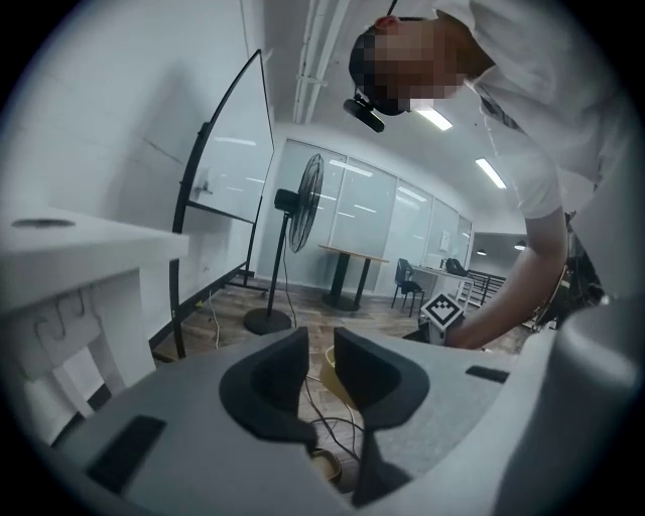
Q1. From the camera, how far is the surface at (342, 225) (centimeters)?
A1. about 258.6 centimeters

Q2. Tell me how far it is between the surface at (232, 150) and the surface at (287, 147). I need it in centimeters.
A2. about 199.3 centimeters

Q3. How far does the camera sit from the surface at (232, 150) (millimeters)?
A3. about 651 millimeters

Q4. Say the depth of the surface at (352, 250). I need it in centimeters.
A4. about 269.2 centimeters

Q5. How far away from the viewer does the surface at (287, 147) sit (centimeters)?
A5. about 220.4 centimeters

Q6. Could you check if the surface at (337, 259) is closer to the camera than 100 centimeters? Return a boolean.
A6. false

